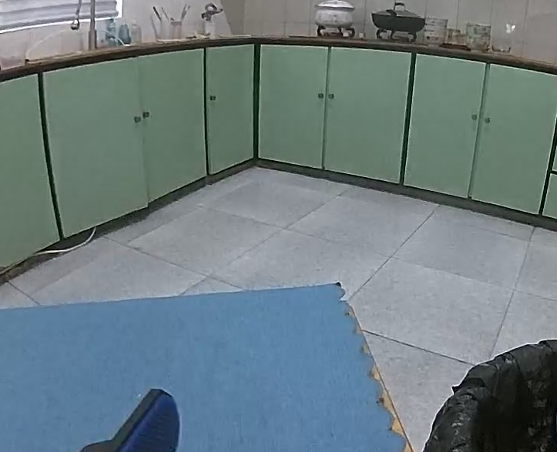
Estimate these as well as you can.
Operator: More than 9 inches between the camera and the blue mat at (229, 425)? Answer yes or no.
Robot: Yes
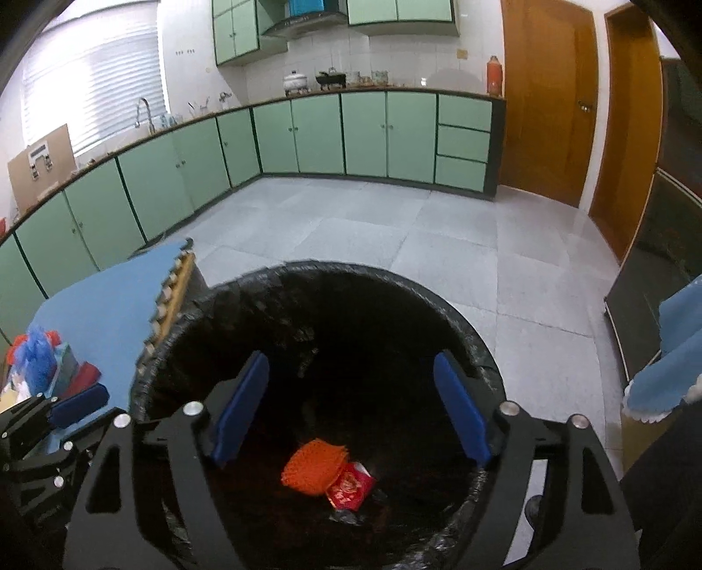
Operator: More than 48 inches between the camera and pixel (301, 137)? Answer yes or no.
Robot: Yes
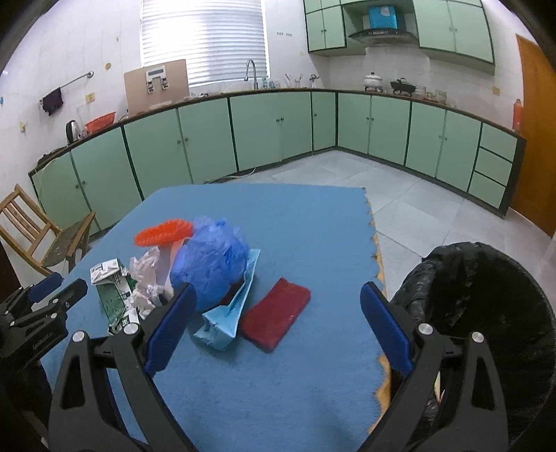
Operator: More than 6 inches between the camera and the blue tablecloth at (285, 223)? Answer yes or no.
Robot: Yes
